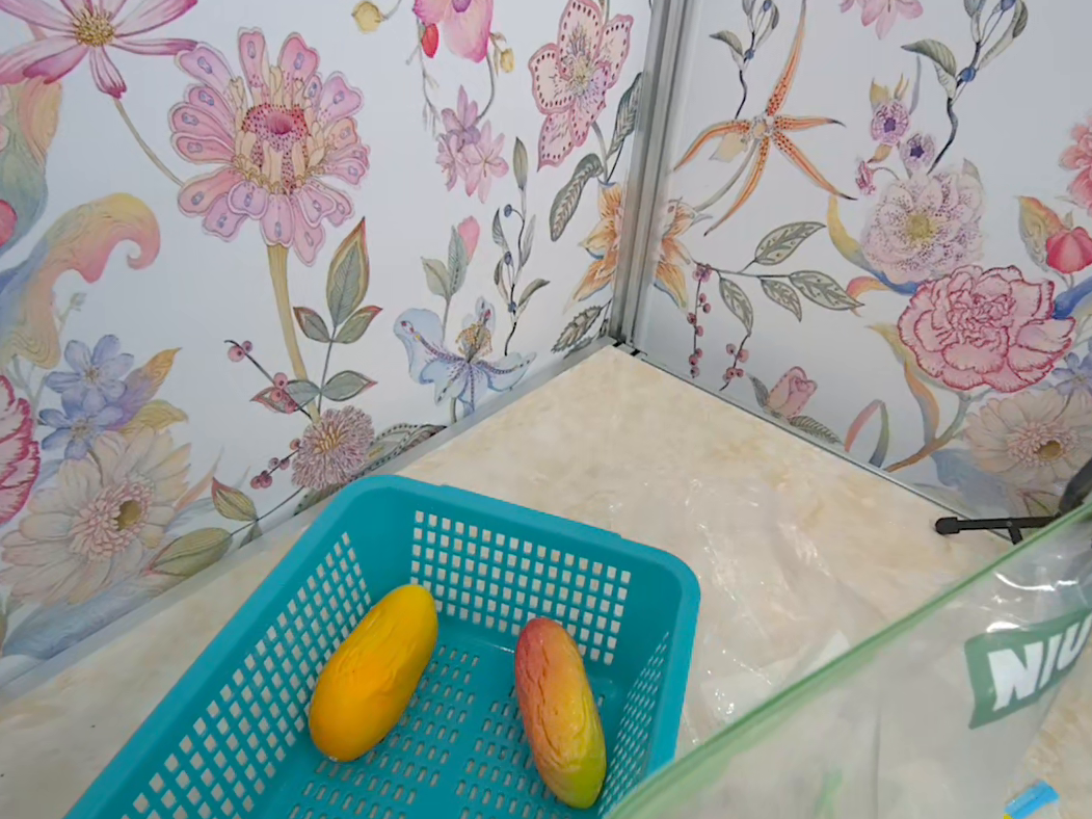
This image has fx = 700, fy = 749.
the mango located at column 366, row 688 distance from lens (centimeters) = 44.0
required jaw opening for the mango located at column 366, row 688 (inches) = 2.2
